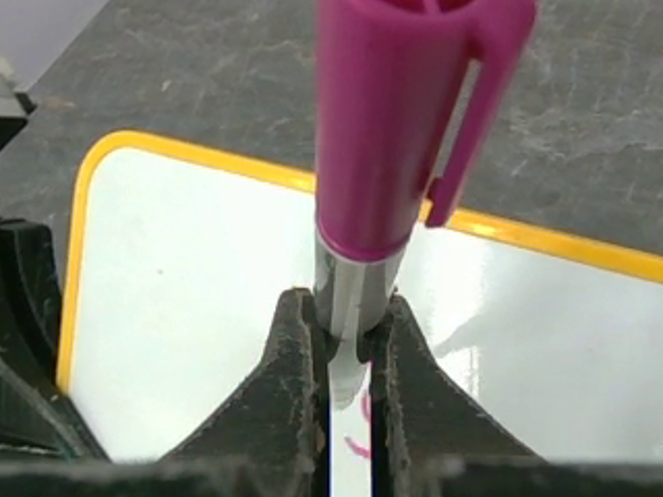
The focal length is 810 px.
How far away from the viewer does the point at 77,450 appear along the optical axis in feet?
0.973

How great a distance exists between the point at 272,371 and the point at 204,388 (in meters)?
0.171

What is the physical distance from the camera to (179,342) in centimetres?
27.5

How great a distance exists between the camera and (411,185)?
7.7cm

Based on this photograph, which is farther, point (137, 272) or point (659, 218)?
point (659, 218)

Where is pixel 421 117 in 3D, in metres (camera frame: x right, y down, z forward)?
(0.007, -0.011, 0.065)

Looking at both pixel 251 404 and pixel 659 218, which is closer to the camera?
pixel 251 404

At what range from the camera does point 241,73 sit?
1.922 ft

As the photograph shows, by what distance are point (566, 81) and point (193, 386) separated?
292mm

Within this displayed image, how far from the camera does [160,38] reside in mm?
654

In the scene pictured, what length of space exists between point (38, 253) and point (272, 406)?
0.847 feet

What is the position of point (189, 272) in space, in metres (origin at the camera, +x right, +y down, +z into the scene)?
(-0.046, 0.008, 0.269)

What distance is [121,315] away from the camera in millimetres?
288

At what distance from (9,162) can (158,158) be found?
43.5 cm

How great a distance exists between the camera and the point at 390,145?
0.070 m

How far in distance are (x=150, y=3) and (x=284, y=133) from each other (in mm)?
238

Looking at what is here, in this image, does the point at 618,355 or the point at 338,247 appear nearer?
the point at 338,247

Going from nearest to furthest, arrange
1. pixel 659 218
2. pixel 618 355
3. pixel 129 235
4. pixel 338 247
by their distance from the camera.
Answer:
pixel 338 247 < pixel 618 355 < pixel 129 235 < pixel 659 218

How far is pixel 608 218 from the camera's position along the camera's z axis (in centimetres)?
40.1

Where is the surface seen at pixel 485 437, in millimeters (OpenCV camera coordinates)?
(16, 20, 85)

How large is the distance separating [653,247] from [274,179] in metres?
0.220

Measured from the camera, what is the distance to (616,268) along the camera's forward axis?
19.4 centimetres

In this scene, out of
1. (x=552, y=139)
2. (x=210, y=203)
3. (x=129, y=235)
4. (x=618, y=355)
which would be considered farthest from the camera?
(x=552, y=139)
